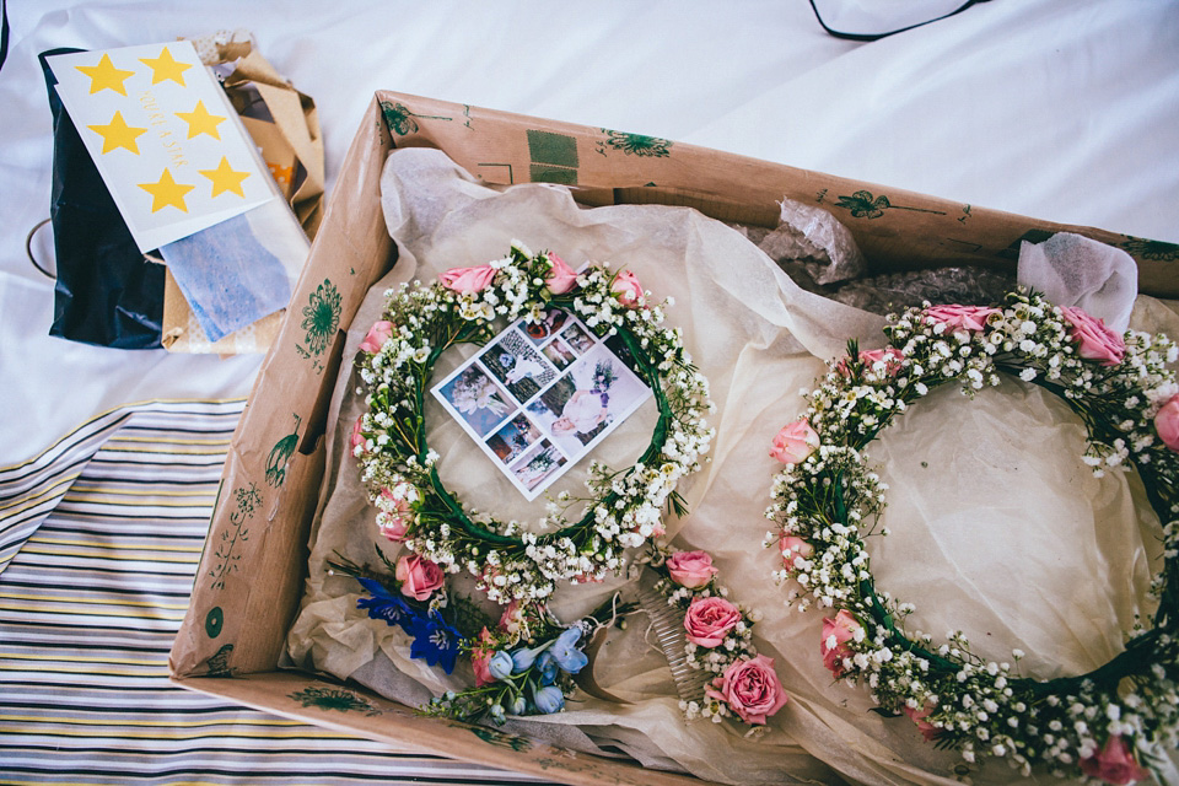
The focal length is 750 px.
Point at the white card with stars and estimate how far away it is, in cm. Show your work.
Position in the image: (161, 139)
Edges: (85, 53), (230, 217)
Size in the image = sqrt((230 - 85)**2 + (217 - 53)**2) = 219 px
True size ~ 15.2 cm
Distance = focal length * true size / size in the image = 750 * 15.2 / 219 = 52.1 cm
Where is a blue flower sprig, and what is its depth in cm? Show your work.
Position in the image: (526, 671)
Edges: (425, 712), (631, 609)
Size in the image = sqrt((631 - 425)**2 + (712 - 609)**2) = 230 px
True size ~ 13.2 cm
Distance = focal length * true size / size in the image = 750 * 13.2 / 230 = 43.0 cm
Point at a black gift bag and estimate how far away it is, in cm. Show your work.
Position in the image: (95, 248)
Edges: (41, 54), (124, 346)
Size in the image = sqrt((124 - 41)**2 + (346 - 54)**2) = 304 px
True size ~ 21.7 cm
Distance = focal length * true size / size in the image = 750 * 21.7 / 304 = 53.5 cm
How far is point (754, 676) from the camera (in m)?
0.419
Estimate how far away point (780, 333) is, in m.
0.468
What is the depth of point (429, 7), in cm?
61.9
